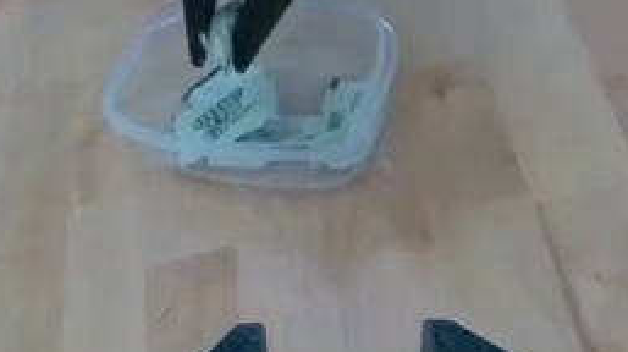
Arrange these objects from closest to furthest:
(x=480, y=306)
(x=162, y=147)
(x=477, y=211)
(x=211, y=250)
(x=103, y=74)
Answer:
(x=480, y=306), (x=477, y=211), (x=211, y=250), (x=162, y=147), (x=103, y=74)

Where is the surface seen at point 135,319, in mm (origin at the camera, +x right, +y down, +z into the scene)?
(-87, 70, 378)

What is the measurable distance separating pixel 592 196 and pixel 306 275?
0.430 feet

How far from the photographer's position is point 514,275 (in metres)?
0.341

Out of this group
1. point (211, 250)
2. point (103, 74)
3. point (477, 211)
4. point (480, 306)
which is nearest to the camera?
point (480, 306)

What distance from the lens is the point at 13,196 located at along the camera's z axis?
1.469 feet

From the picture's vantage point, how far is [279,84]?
17.06 inches

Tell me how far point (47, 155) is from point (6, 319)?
0.349 feet

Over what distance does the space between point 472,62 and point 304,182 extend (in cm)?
10.7

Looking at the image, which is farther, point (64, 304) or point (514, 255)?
point (64, 304)

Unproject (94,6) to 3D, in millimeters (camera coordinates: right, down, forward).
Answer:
(-149, -114, 530)

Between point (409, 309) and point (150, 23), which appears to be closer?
point (409, 309)

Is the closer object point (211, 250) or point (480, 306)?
point (480, 306)

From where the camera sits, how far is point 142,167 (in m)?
0.434

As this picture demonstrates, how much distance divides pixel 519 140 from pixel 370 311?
0.109m

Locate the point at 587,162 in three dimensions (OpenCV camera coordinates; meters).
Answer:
(0.122, -0.006, 0.364)

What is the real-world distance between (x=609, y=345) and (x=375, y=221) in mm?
115

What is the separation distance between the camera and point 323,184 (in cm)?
39.4

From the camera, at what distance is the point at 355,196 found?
0.386m

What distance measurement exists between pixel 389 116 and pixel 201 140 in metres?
0.097

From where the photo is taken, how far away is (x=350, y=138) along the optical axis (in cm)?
38.7

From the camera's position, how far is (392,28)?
439mm

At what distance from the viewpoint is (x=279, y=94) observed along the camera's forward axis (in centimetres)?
42.9
